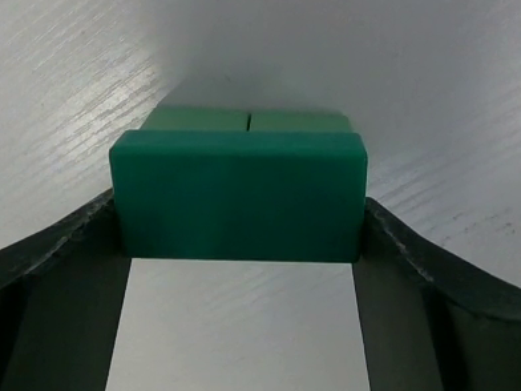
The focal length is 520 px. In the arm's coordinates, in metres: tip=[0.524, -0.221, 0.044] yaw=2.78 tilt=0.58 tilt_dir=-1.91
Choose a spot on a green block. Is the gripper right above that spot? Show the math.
Green block: pixel (234, 194)
Going straight down, the gripper lands at: (241, 204)
Offset right in the picture ≈ 0.000 m
Offset up in the picture ≈ 0.013 m
Picture right, in the arm's axes = (cos(yaw), sin(yaw)) = (cos(2.78), sin(2.78)) = (-0.935, 0.354)
Picture up, in the arm's axes = (-sin(yaw), cos(yaw)) = (-0.354, -0.935)
Move = offset right × picture right + offset up × picture up = 0.000 × (-0.935, 0.354) + 0.013 × (-0.354, -0.935) = (-0.005, -0.012) m
New position = tip + move = (0.524, -0.221) + (-0.005, -0.012) = (0.519, -0.233) m
Distance to move = √((-0.005)² + (-0.012)²) = 0.013 m
Lined up (within 0.02 m)? 0.013 < 0.02, so yes
